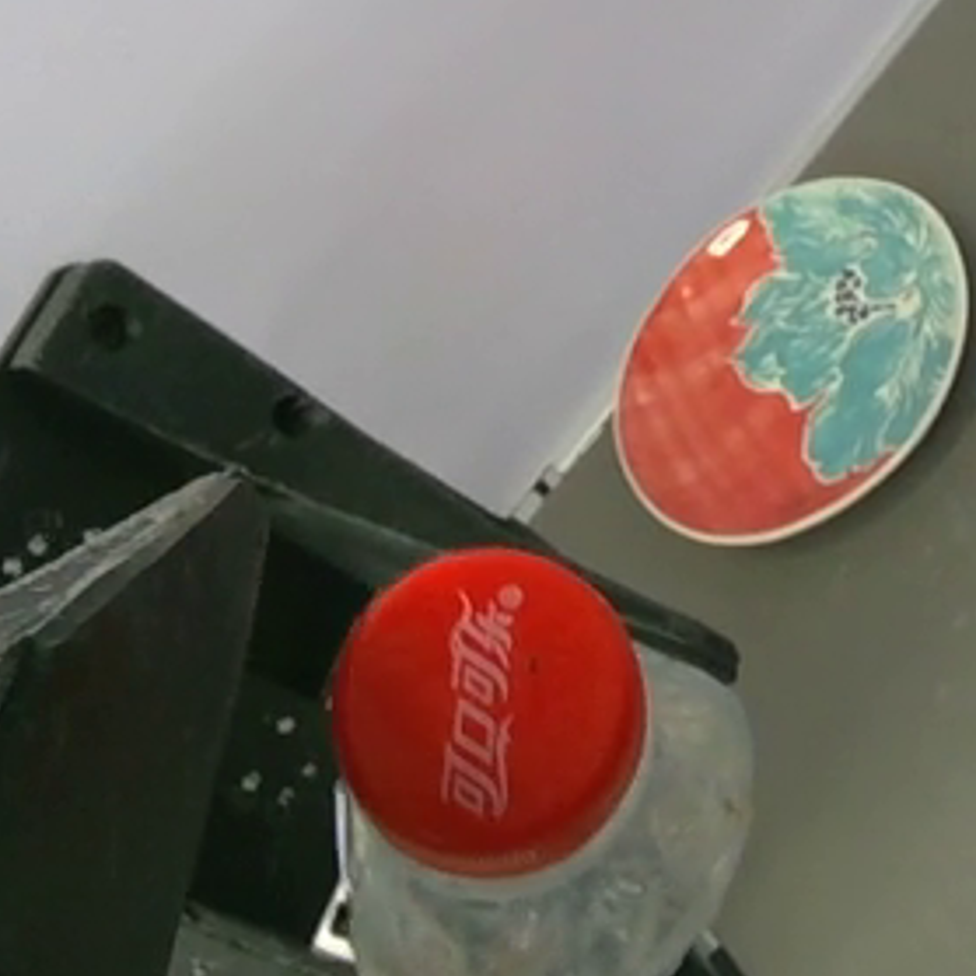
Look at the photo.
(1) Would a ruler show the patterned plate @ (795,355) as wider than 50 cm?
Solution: No
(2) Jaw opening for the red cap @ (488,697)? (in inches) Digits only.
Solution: 1.1
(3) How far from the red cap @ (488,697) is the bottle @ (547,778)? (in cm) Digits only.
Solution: 0.9
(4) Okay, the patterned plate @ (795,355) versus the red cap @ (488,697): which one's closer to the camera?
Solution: red cap
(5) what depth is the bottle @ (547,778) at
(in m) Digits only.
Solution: 0.125
